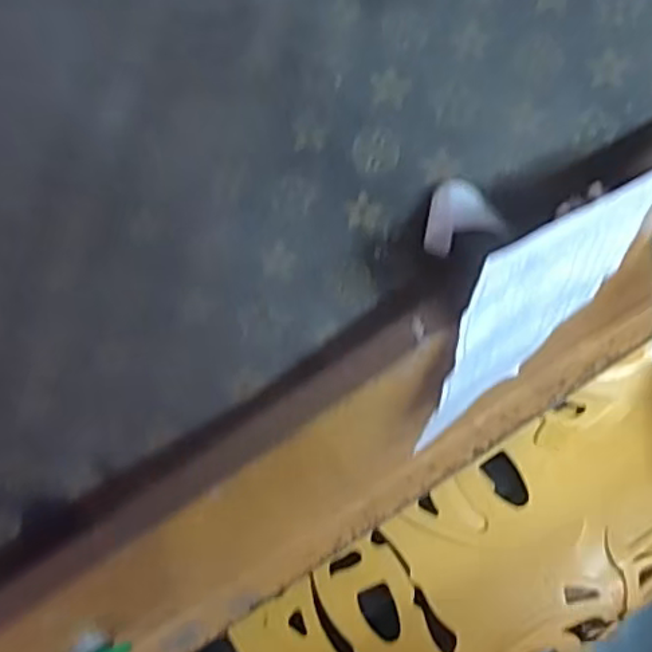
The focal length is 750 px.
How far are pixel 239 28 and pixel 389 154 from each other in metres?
0.09

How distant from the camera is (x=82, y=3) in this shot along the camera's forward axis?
37.2 cm

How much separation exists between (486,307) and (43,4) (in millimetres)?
245

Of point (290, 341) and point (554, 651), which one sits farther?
point (554, 651)

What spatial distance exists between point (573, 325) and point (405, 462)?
0.499ft

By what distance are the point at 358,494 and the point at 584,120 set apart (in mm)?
296

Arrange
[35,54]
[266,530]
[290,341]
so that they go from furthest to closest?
[266,530], [35,54], [290,341]

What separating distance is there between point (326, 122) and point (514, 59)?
8.4 cm

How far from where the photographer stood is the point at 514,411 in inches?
20.81

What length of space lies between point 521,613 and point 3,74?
0.46m

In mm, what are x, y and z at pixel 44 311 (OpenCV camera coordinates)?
(-117, -3, 330)

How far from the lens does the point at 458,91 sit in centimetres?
34.0

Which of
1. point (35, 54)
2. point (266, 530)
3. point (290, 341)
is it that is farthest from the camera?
point (266, 530)

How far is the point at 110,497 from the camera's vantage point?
0.30 meters

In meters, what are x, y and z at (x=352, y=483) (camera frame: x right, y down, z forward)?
(0.019, 0.116, 0.529)

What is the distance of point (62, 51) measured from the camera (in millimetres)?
364

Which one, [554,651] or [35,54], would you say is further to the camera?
[554,651]

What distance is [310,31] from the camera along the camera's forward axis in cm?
35.1

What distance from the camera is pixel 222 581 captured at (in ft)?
1.67

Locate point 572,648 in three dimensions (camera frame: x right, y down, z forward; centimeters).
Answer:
(19.3, 25.3, 54.7)

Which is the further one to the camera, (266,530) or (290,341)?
(266,530)

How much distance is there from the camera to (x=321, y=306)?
1.038 ft

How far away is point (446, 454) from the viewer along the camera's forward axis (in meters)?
0.53
